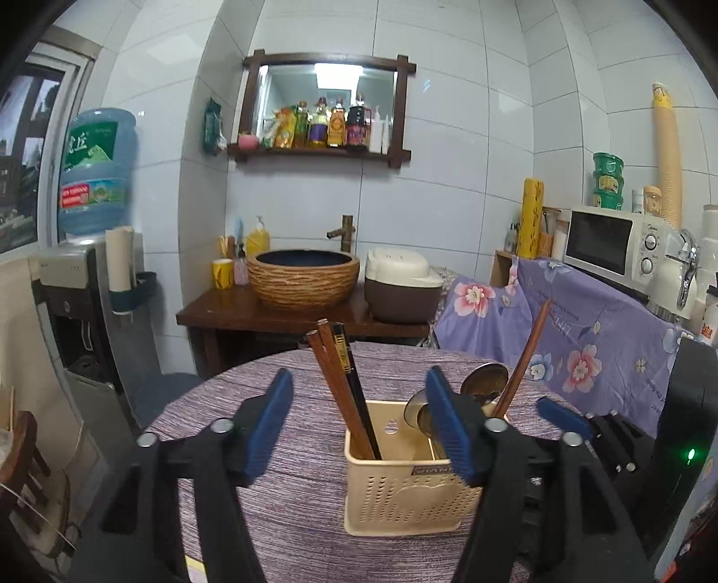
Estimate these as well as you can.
(1) How far is the floral purple cloth at <584, 337> from me, looking through this camera in mm?
Solution: 643
(2) How far is the purple striped cloth at <292, 516> from me, looking through this camera in mm?
Solution: 234
(3) How far is the cream perforated utensil holder at <404, 498> from me, looking through this camera in mm?
Solution: 186
(4) How far is the woven basin at <303, 278> from me, looking through this camera in mm?
Solution: 761
(5) How far is the rice cooker at <400, 283> from me, looking through this camera in mm?
Solution: 729
(6) How far is the spot at pixel <575, 406> from me, looking through this camera in mm?
Solution: 586
(7) Please tell me the depth of the spot at pixel <242, 115> as seen from the camera. (Unit: mm)
Solution: 916
(8) camera to the spot at pixel <354, 157> distance pls
(Unit: mm)
Solution: 1006
